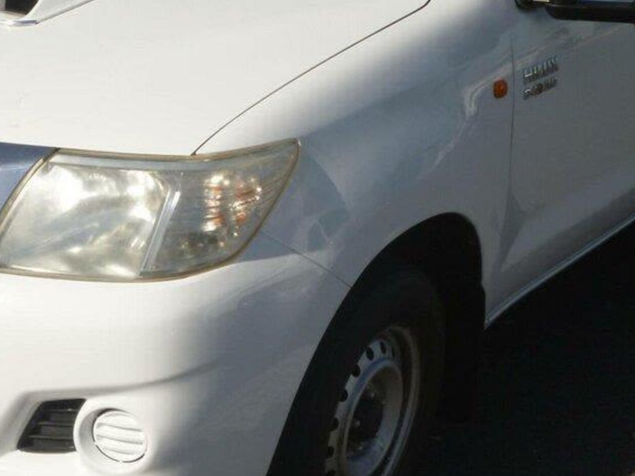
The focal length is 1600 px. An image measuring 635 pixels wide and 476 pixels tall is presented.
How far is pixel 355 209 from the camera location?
3.19 m

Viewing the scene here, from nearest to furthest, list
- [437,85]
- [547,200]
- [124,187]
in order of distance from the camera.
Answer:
[124,187] < [437,85] < [547,200]

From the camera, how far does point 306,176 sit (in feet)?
10.1

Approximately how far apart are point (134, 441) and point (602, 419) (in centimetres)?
209

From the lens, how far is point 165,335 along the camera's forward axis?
9.38 feet

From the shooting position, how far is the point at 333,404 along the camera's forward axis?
3277mm

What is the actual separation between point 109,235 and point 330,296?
48 centimetres

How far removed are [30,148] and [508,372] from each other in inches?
94.3

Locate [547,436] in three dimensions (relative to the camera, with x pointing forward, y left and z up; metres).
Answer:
(4.53, -0.63, -0.55)

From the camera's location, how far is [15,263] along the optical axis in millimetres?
2895

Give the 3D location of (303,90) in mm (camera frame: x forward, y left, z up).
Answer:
(3173, 27, 292)

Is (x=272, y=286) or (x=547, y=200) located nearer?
(x=272, y=286)

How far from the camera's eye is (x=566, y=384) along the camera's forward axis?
193 inches

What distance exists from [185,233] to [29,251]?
29 cm

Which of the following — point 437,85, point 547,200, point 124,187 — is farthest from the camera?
point 547,200

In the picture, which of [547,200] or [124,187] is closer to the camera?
[124,187]

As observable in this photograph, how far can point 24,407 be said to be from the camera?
2913mm

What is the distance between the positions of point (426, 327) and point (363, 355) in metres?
0.23

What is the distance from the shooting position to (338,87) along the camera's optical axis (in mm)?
3239

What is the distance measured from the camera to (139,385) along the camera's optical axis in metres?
2.88

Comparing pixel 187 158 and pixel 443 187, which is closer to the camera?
pixel 187 158

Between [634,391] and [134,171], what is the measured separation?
242 cm

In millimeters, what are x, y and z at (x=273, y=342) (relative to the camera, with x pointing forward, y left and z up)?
(3022, 84, -196)
